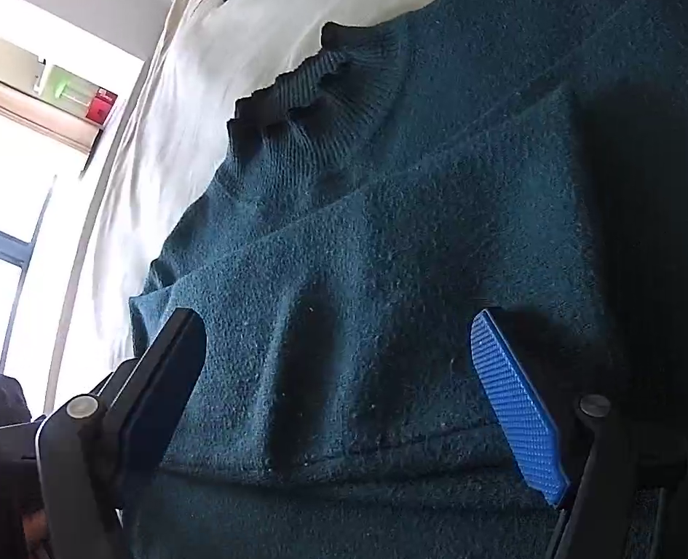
Operator: Let me know the depth of the surface at <641, 391>. [meters] Round it.
Robot: 0.10m
Operator: Could you estimate how far the surface at <664, 390> is from the camera? [meters] Round it.
Robot: 0.09m
Operator: Measure how far the surface at <451, 270> and the surface at <624, 160> are from each other. [meters] Round it.
Robot: 0.07m
Operator: Is the surface at <126, 389> or the surface at <451, 270> the nearer one?
Robot: The surface at <126, 389>
Operator: I'd like the distance from the camera to the surface at <683, 65>. [meters] Round it.
Robot: 0.10m
Operator: Between the surface at <641, 391> and the surface at <126, 389>, how far is it? [meters] Round it.
Robot: 0.13m
Operator: Along the viewing direction, how far away is the surface at <602, 354>? [meters] Round it.
Robot: 0.11m
Operator: Tell me the distance from the camera to the surface at <624, 160>. [meters] Round it.
Robot: 0.12m
